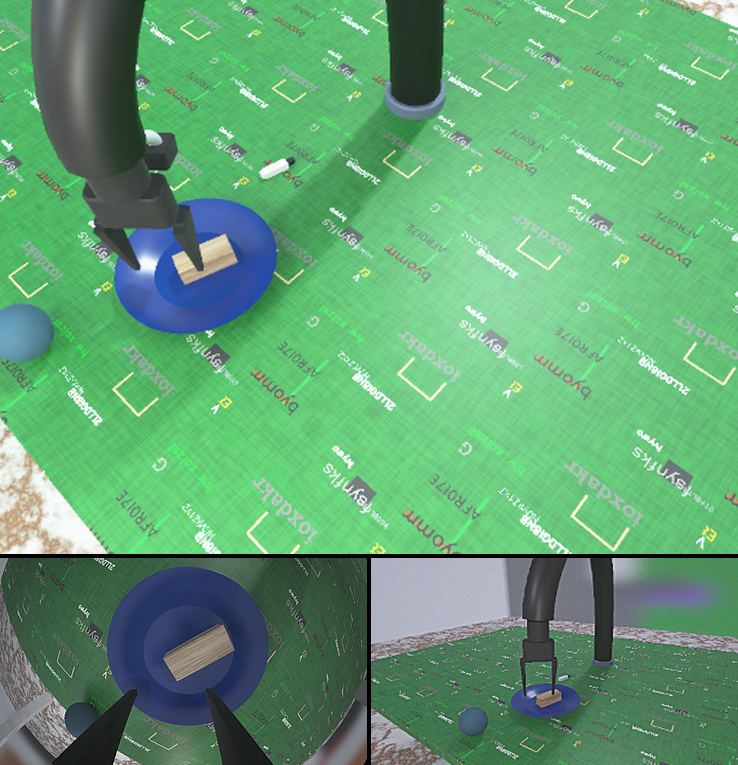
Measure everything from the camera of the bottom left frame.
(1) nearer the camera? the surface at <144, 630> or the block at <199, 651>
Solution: The block at <199, 651>.
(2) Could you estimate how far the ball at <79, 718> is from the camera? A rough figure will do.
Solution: 14 centimetres.
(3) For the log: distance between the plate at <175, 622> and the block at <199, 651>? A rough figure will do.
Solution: 5 centimetres.
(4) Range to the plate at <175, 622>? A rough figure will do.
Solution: 15 centimetres.
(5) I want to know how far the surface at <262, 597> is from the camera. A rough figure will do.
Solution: 14 centimetres.
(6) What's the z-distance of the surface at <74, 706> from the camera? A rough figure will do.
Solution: 15 centimetres.
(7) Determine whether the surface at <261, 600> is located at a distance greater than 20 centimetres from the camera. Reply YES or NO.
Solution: NO.
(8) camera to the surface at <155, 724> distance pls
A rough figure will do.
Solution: 20 centimetres.
